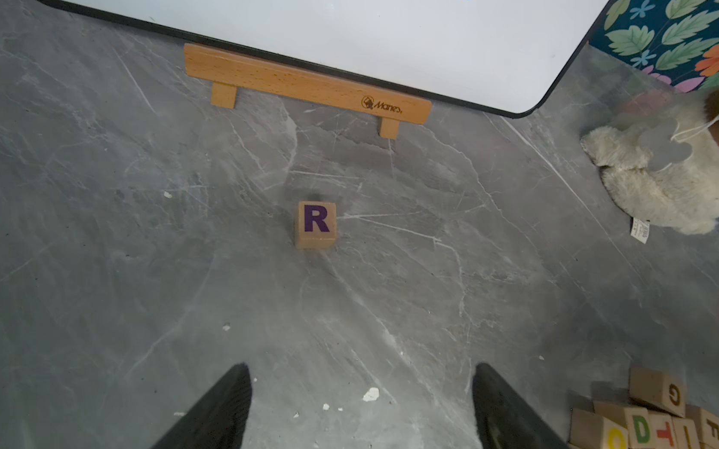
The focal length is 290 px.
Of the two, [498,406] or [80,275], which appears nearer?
[498,406]

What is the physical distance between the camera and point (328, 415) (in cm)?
21.5

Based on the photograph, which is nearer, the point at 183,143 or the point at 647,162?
the point at 183,143

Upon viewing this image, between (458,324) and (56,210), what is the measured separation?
0.318m

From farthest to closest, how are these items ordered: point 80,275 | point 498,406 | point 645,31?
point 645,31 → point 80,275 → point 498,406

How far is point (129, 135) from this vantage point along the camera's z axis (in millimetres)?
226

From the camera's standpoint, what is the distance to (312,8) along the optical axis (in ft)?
0.663

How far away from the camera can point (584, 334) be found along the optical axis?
11.97 inches

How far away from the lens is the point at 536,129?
1.217ft

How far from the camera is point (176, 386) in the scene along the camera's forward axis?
195 mm

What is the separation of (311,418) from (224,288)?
0.356 ft

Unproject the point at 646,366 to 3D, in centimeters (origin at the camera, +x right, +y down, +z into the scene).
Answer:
(32.1, 14.8, 31.7)

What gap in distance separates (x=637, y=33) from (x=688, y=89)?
0.192 meters

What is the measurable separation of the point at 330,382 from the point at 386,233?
0.402 feet

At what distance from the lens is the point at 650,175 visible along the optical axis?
1.107 ft

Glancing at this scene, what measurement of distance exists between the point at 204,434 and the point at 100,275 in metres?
0.193

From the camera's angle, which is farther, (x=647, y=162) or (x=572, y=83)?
(x=572, y=83)

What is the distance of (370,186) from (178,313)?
0.178m

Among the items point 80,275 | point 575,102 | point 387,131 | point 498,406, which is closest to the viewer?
point 498,406

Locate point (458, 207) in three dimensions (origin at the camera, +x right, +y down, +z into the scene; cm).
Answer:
(10.4, -1.7, 30.0)

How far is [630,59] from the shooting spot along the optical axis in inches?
19.65

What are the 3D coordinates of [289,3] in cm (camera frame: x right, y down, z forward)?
(-4.9, -14.5, 19.8)

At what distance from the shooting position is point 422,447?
0.228 meters
